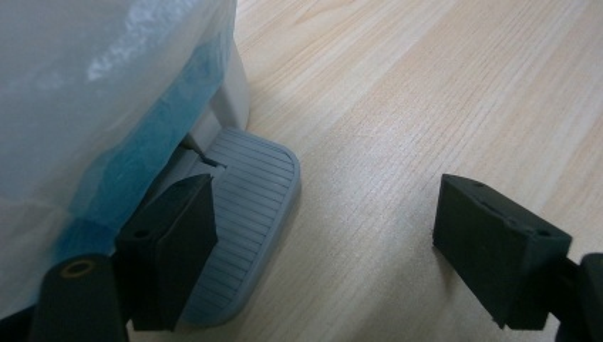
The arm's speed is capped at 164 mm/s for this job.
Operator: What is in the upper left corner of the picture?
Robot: Translucent white and blue plastic-like material
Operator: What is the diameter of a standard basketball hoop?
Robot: 18 inches (about 46 cm)
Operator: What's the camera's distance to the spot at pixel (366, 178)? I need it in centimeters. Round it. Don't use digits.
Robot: twelve centimetres
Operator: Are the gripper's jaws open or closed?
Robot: The jaws are open.
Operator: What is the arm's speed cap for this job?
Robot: 164 mm/s
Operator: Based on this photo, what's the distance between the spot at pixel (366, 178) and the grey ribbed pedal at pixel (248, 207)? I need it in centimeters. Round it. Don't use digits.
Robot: five centimetres
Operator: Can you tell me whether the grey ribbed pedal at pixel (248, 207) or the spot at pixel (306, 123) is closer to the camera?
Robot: the grey ribbed pedal at pixel (248, 207)
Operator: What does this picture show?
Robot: Two dark gripper jaws reach over a light wood-grain surface, with a grey ribbed pedal-like piece and some translucent white and blue plastic-like material on the left.
